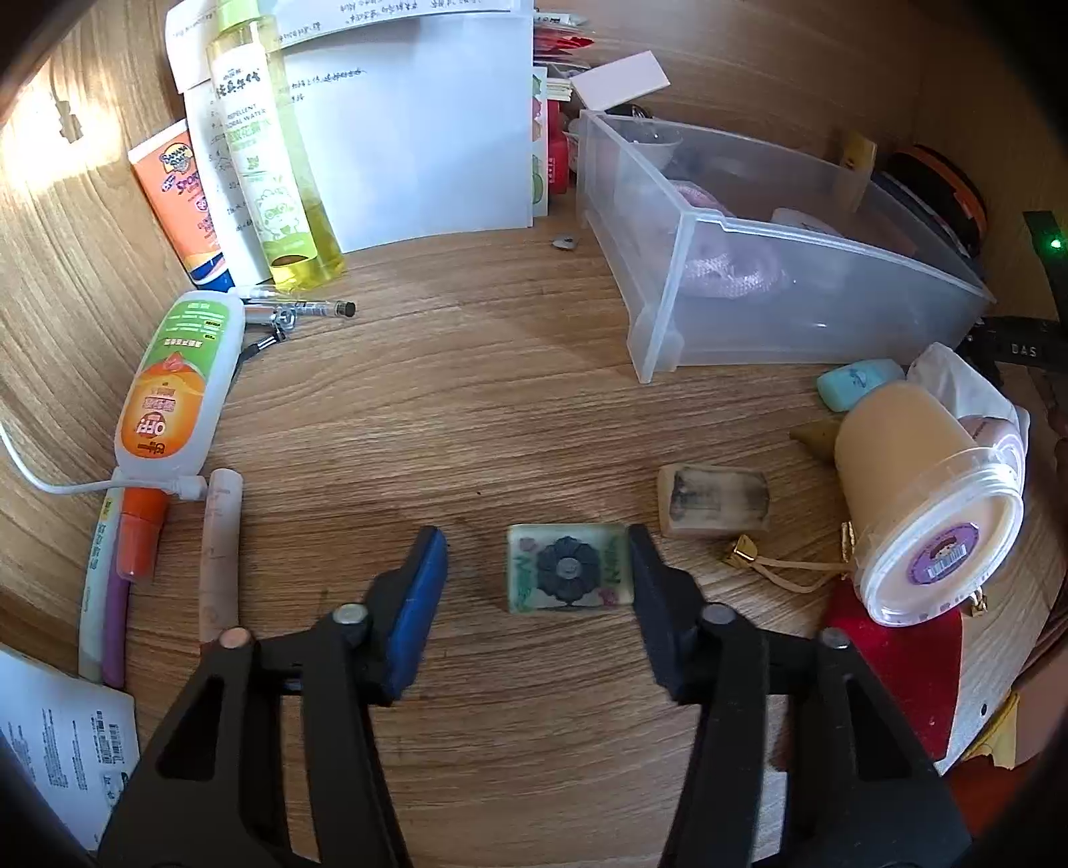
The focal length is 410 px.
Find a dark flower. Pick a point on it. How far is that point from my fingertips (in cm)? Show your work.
Where the fingertips would meet: pixel (532, 539), depth ~ 13.1 cm
Dark flower: pixel (569, 567), depth ~ 11.2 cm
Ahead = object depth - fingertip depth = 11.2 - 13.1 = -1.9 cm
Right of the fingertips ~ 1.0 cm
Down from the fingertips ~ 0.4 cm
Total distance = sqrt(ahead**2 + right**2 + down**2) = sqrt((-1.9)**2 + 1.0**2 + 0.4**2) = 2.2 cm
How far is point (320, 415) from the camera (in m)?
0.157
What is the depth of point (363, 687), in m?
0.060
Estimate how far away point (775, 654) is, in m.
0.063
